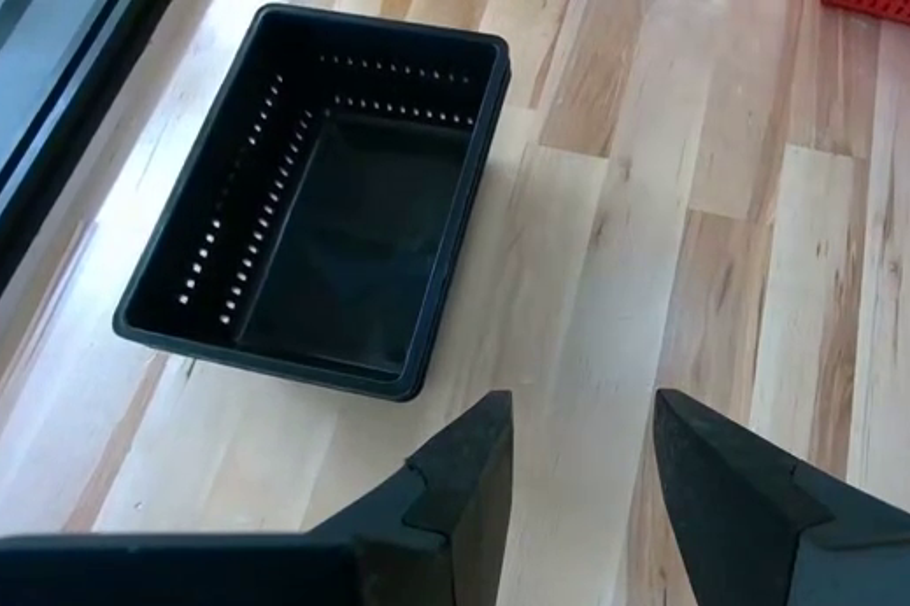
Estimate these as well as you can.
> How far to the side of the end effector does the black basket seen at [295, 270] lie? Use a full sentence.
For the fingers to line up with the black basket, the hand should shift 129 mm left.
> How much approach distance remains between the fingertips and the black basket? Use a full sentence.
The along-axis distance from the fingertips to the black basket works out to 168 mm.
